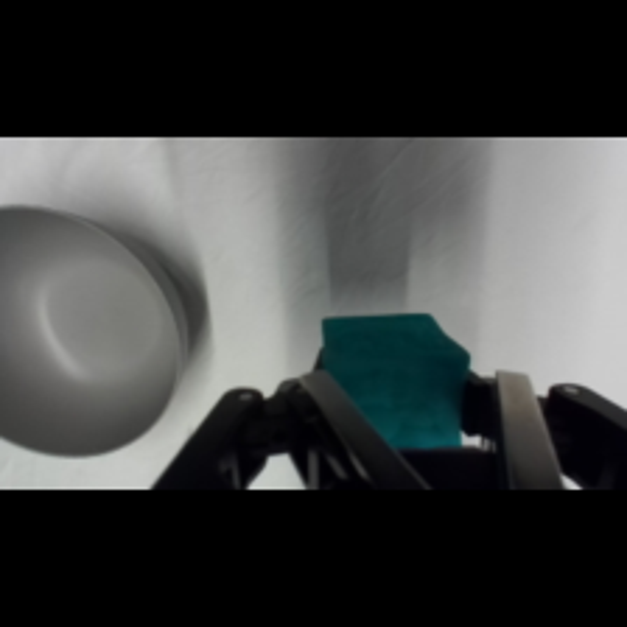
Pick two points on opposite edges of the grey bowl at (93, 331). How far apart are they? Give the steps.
Real size ≈ 16.4 cm
Edge pixels: (93, 225), (93, 452)
Size in pixels = 452 − 225 = 227 px
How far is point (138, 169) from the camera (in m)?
0.25
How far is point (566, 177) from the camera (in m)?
0.24
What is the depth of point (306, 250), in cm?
25.8
